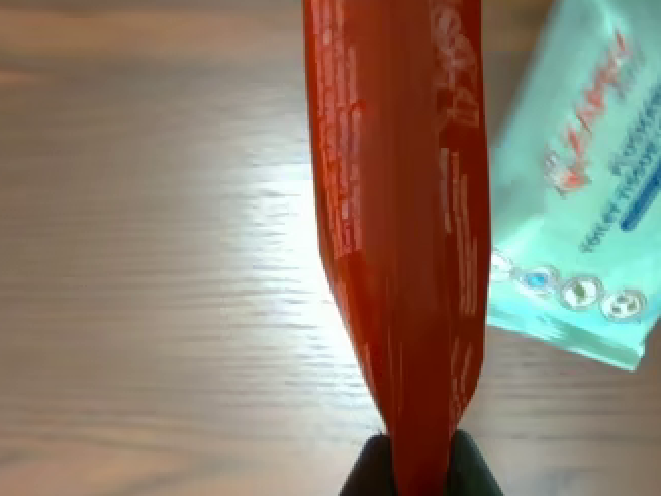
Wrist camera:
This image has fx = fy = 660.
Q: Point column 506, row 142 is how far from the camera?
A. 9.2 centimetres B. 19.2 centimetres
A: B
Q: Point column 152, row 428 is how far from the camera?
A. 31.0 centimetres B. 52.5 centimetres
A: A
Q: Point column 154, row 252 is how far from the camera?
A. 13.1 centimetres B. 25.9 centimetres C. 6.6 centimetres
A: B
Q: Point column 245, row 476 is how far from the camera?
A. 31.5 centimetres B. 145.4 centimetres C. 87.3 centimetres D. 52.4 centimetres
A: A
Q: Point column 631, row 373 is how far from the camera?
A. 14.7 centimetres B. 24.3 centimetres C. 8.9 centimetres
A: B
